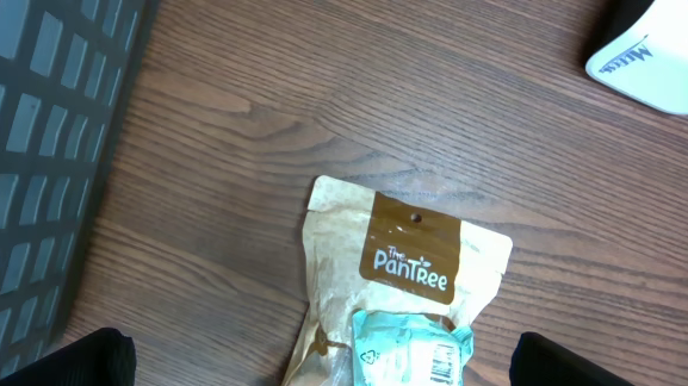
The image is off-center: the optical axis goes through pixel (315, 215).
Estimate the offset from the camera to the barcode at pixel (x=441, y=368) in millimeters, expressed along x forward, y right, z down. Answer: [236, 78, 94]
